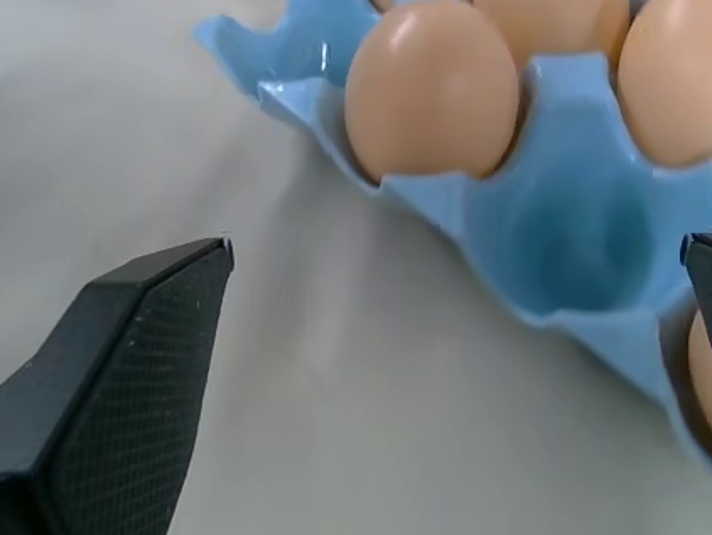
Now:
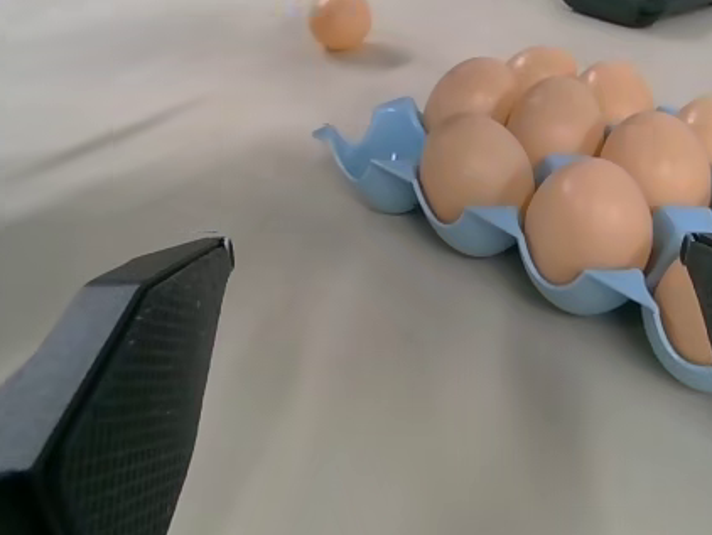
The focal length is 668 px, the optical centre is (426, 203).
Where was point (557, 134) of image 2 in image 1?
[553, 16]
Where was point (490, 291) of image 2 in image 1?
[449, 278]
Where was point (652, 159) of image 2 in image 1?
[705, 63]
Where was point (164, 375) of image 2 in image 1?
on the gripper
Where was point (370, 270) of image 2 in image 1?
[283, 249]
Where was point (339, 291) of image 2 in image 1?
[235, 292]
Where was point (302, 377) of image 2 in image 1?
hidden
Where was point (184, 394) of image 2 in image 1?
on the gripper
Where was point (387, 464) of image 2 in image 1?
out of view
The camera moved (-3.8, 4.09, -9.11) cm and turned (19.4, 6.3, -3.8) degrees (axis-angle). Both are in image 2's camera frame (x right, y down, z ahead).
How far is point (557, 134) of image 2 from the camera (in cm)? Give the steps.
In image 1: (553, 16)
Lens distortion: small
Without the rotation = (553, 16) rotated by (-19.4, -6.3, 3.8) degrees = (479, 254)
Disparity in y = 254 - 134 = 120 px
Pixels from centre = 254 - 203 = 51 px
Depth = (focal length * move down - pixels from centre * move ahead) / disparity = (668 * 4.09 - 51 * (-9.11)) / 120 = (2732.12 - (-464.61)) / 120 = 3196.73 / 120 = 26.6 cm
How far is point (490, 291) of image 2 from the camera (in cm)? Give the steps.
In image 1: (449, 278)
Lens distortion: small
Without the rotation = (449, 278) rotated by (-19.4, -6.3, 3.8) degrees = (360, 526)
Disparity in y = 526 - 291 = 235 px
Pixels from centre = 526 - 203 = 323 px
Depth = (focal length * move down - pixels from centre * move ahead) / disparity = (668 * 4.09 - 323 * (-9.11)) / 235 = (2732.12 - (-2942.53)) / 235 = 5674.65 / 235 = 24.1 cm
